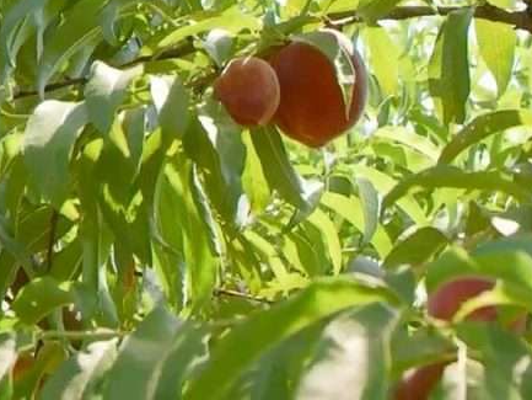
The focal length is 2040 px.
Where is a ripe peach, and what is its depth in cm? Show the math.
Pixel: (317, 90)
Edges: (315, 33), (320, 145)
Span in the image = √((320 - 315)² + (145 - 33)²) = 112 px
Actual span ≈ 7.6 cm
Distance from the camera = focal length · actual span / span in the image = 2040 · 7.6 / 112 = 138.4 cm
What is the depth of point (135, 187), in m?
1.317
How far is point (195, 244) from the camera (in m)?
1.379
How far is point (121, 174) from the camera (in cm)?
129.7
